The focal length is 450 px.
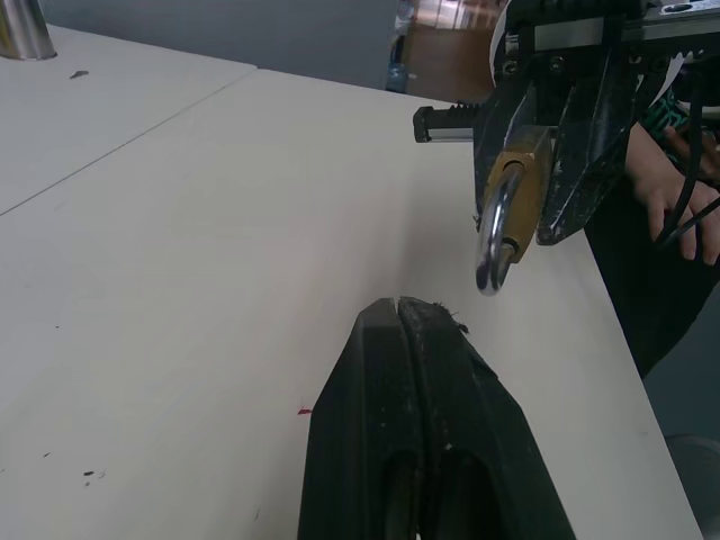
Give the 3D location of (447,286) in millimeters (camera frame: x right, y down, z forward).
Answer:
(51, 9, 260)

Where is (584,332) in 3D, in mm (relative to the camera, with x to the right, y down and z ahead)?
(127, 35, 250)

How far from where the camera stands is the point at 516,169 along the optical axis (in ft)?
0.311

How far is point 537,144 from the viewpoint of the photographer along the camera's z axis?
0.319ft

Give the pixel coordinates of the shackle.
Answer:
(494,239)

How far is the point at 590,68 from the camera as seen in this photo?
133 mm

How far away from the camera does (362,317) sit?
0.274 ft

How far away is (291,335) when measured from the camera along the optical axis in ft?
0.706

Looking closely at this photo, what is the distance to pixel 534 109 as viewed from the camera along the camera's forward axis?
134 millimetres

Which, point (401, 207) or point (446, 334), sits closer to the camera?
point (446, 334)

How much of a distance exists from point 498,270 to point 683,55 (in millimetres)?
98

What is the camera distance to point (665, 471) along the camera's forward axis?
18.6 cm

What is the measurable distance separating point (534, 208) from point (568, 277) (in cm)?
21.9

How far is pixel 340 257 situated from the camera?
269mm

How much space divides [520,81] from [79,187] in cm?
28.7

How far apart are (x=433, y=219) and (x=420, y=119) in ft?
0.479

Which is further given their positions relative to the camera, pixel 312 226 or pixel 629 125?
pixel 312 226

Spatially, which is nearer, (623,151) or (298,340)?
(623,151)
